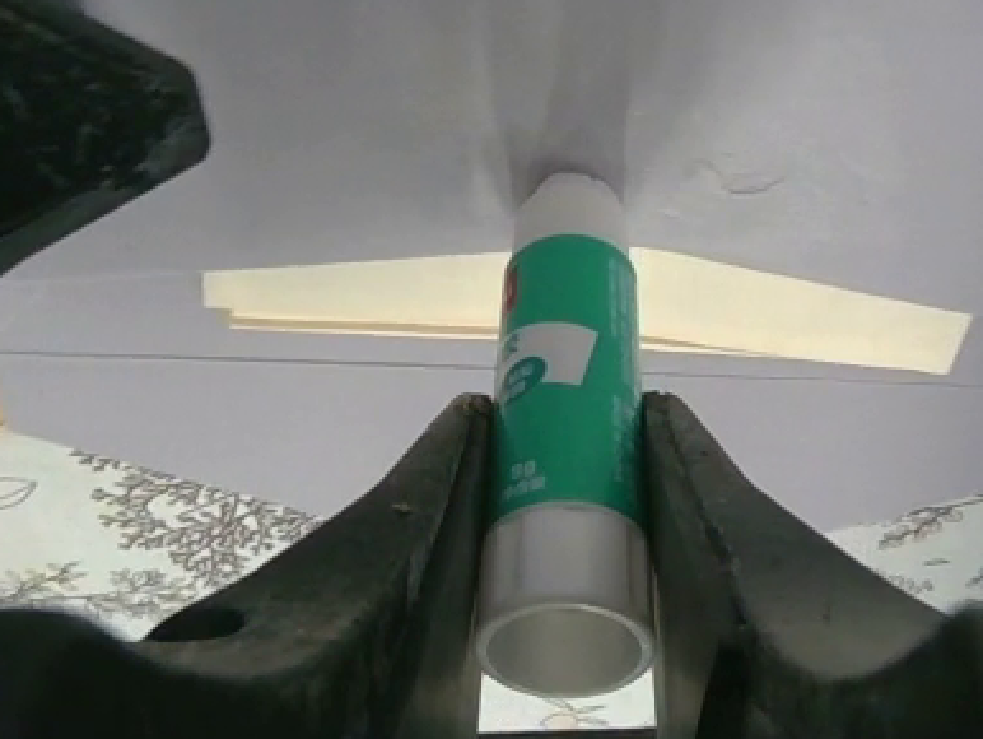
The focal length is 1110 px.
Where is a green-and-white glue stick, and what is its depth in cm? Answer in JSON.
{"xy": [566, 572], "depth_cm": 11.4}
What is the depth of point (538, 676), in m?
0.122
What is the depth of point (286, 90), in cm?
16.1
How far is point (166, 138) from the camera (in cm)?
13.1
